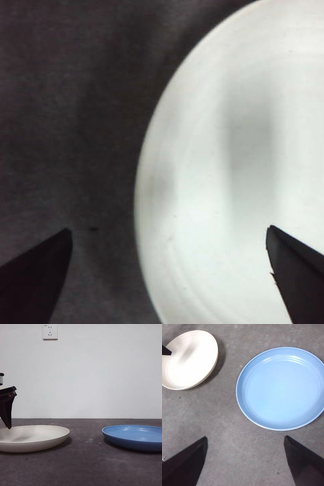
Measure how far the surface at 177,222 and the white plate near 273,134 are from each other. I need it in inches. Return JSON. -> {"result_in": 2.7}
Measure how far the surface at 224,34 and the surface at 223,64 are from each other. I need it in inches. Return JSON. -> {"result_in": 0.5}
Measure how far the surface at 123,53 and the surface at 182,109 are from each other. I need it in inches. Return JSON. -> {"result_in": 1.6}
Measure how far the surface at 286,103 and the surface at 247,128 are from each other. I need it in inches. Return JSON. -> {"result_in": 1.0}
